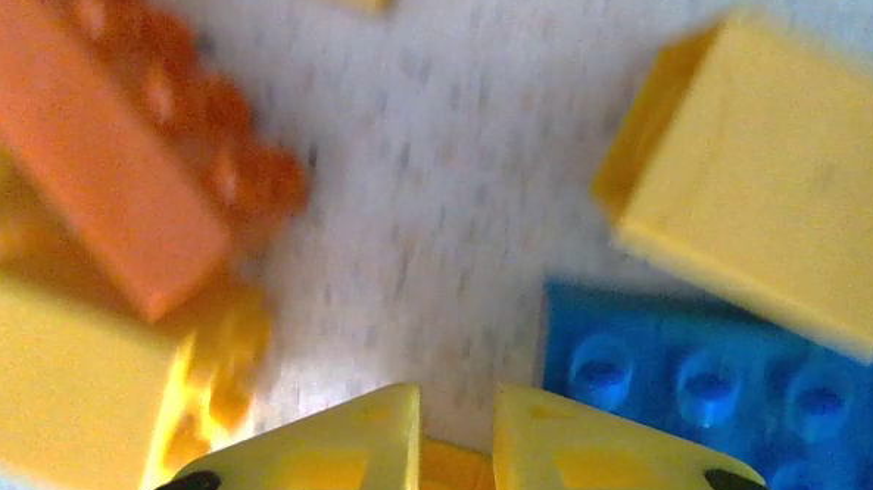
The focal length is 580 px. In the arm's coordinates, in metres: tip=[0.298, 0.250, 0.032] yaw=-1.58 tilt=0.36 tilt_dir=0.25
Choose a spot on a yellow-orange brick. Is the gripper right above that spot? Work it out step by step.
Yellow-orange brick: at (452, 487)
Where the gripper would land: (466, 362)
Error right in the image ~ -0.002 m
Error up in the image ~ -0.022 m
Image right, in the arm's axes = (cos(yaw), sin(yaw)) = (cos(-1.58), sin(-1.58)) = (-0.009, -1.000)
Image up, in the arm's axes = (-sin(yaw), cos(yaw)) = (1.000, -0.009)
Move = error right * image right + error up * image up = -0.002 * (-0.009, -1.000) + (-0.022) * (1.000, -0.009) = (-0.022, 0.002) m
Target = tip + move = (0.298, 0.250) + (-0.022, 0.002) = (0.276, 0.252) m
Length of the move = sqrt((-0.022)**2 + 0.002**2) = 0.022 m
Lined up (within 0.02 m)? 0.022 >= 0.02, so no
